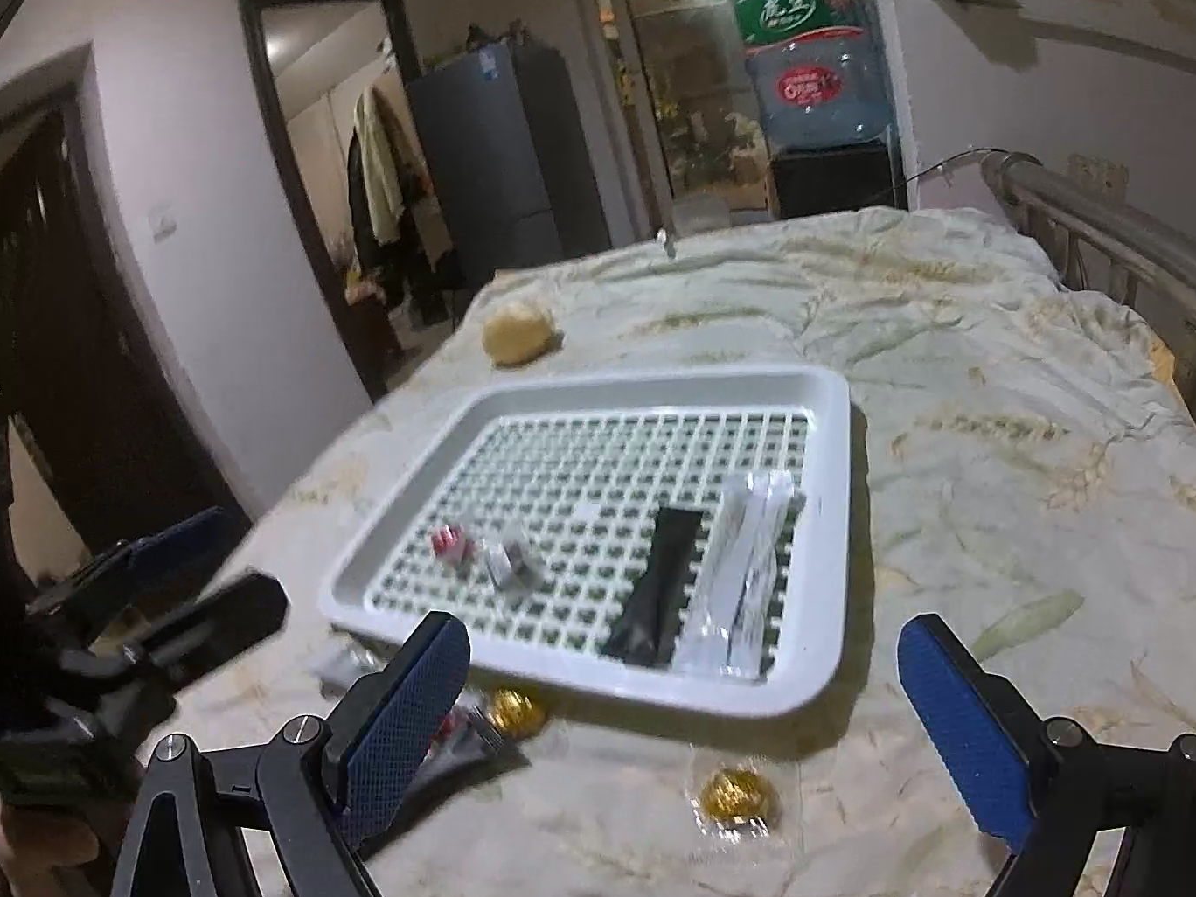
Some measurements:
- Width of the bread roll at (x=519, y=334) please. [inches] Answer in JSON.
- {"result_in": 3.3}
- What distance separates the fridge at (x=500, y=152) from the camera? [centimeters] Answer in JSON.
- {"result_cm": 177.8}
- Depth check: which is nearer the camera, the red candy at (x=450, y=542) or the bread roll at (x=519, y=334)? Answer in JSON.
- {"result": "red candy"}
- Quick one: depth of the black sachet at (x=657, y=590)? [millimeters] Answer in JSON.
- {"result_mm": 259}
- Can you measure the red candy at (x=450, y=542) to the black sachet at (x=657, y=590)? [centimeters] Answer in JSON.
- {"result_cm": 14.1}
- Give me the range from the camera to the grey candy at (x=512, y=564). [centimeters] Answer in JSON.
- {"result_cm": 28.7}
